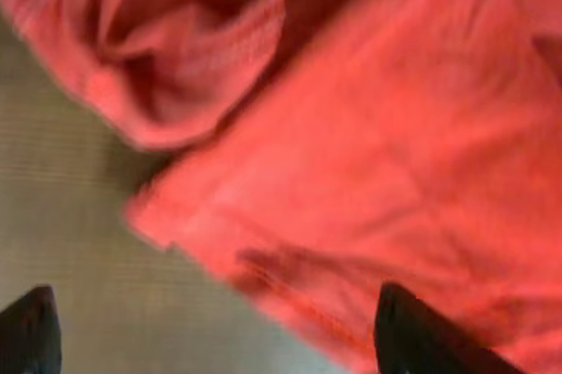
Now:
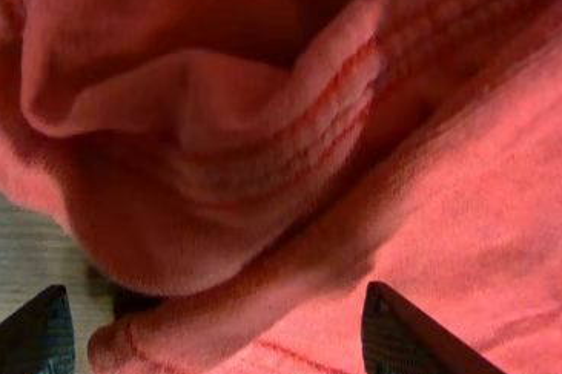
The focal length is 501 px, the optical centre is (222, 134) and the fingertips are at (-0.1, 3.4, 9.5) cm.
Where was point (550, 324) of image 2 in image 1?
[422, 209]
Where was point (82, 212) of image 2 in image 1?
[128, 101]
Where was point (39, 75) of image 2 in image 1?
[109, 24]
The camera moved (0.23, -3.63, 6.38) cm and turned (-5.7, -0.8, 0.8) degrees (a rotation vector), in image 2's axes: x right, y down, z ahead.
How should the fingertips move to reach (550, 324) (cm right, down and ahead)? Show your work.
Match in image 1: (422, 209)
Lens distortion: small
Corrected for the turn = (422, 209) rotated by (5.7, 0.8, -0.8) degrees = (429, 156)
Parallax in y = 156 - 324 = -168 px
Pixels from centre = 156 - 134 = 22 px
Depth = (focal length × move down - pixels from centre × move ahead) / parallax = (501 × (-3.63) - 22 × 6.38) / (-168) = (-1818.63 - 140.36) / (-168) = -1958.99 / (-168) = 11.7 cm
Right of the camera ≈ 7.8 cm
Down from the camera ≈ 4.5 cm
From the fingertips = (right, down, depth) - fingertips = (7.8, 4.5, 11.7) - (-0.1, 3.4, 9.5) = (7.9, 1.1, 2.2) cm
Between the fingers? no
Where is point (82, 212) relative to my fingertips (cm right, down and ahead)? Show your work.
Match in image 1: (128, 101)
Lens distortion: small
Corrected for the turn = (128, 101) rotated by (5.7, 0.8, -0.8) degrees = (133, 52)
Parallax in y = 52 - 212 = -160 px
Pixels from centre = 52 - 134 = -82 px
Depth = (focal length × move down - pixels from centre × move ahead) / parallax = (501 × (-3.63) - (-82) × 6.38) / (-160) = (-1818.63 - (-523.16)) / (-160) = -1295.47 / (-160) = 8.1 cm
Right of the camera = (x - centre x) × depth / focal length = (82 - 222) × 8.1 / 501 = -2.3 cm
Down from the camera = (y - centre y) × depth / focal length = (212 - 134) × 8.1 / 501 = 1.3 cm
From the fingertips = (right, down, depth) - fingertips = (-2.3, 1.3, 8.1) - (-0.1, 3.4, 9.5) = (-2.2, -2.1, -1.4) cm
Between the fingers? no
